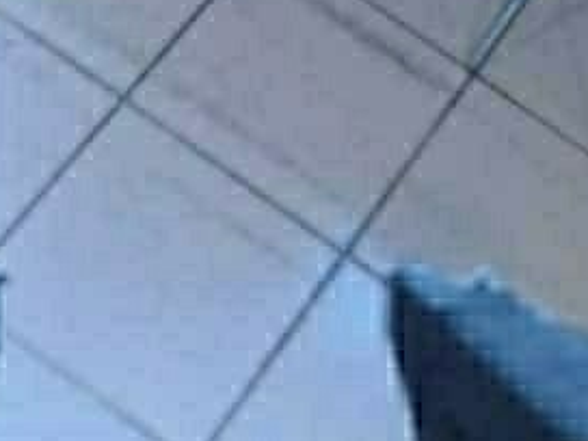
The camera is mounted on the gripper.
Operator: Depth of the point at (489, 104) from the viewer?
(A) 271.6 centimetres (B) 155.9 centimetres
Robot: (B) 155.9 centimetres
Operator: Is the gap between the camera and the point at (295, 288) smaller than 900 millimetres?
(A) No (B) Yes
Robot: (A) No
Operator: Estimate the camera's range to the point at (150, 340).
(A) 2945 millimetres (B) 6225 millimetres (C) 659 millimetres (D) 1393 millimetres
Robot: (D) 1393 millimetres
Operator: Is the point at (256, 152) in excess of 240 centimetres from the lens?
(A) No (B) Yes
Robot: (A) No
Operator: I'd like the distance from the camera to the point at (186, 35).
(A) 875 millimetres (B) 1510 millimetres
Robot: (B) 1510 millimetres
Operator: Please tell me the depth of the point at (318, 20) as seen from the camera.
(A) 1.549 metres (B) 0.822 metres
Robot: (A) 1.549 metres
